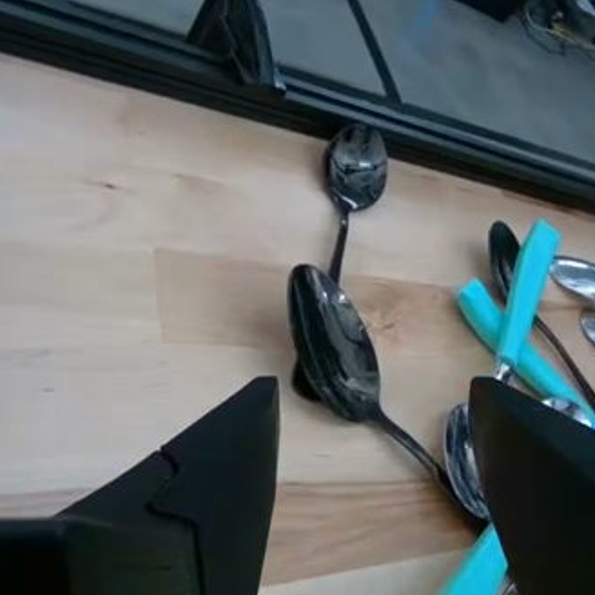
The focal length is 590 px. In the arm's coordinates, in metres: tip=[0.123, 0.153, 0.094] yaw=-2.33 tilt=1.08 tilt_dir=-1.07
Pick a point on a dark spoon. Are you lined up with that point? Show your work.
Dark spoon: pixel (329, 334)
Going straight down, the gripper lands at: (186, 539)
Gap right in the picture ≈ 0.038 m
Gap up in the picture ≈ 0.076 m
Picture right, in the arm's axes = (cos(yaw), sin(yaw)) = (cos(-2.33), sin(-2.33)) = (-0.688, -0.725)
Picture up, in the arm's axes = (-sin(yaw), cos(yaw)) = (0.725, -0.688)
Move = gap right × picture right + gap up × picture up = 0.038 × (-0.688, -0.725) + 0.076 × (0.725, -0.688) = (0.029, -0.080) m
Target = tip + move = (0.123, 0.153) + (0.029, -0.080) = (0.152, 0.073) m
Length of the move = √(0.029² + (-0.080)²) = 0.085 m
Lined up (within 0.02 m)? 0.085 ≥ 0.02, so no
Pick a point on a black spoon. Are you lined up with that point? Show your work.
Black spoon: pixel (354, 153)
Going straight down, the gripper lands at: (186, 539)
Gap right in the picture ≈ 0.056 m
Gap up in the picture ≈ 0.199 m
Picture right, in the arm's axes = (cos(yaw), sin(yaw)) = (cos(-2.33), sin(-2.33)) = (-0.688, -0.725)
Picture up, in the arm's axes = (-sin(yaw), cos(yaw)) = (0.725, -0.688)
Move = gap right × picture right + gap up × picture up = 0.056 × (-0.688, -0.725) + 0.199 × (0.725, -0.688) = (0.106, -0.178) m
Target = tip + move = (0.123, 0.153) + (0.106, -0.178) = (0.229, -0.025) m
Length of the move = √(0.106² + (-0.178)²) = 0.207 m
Lined up (within 0.02 m)? 0.207 ≥ 0.02, so no
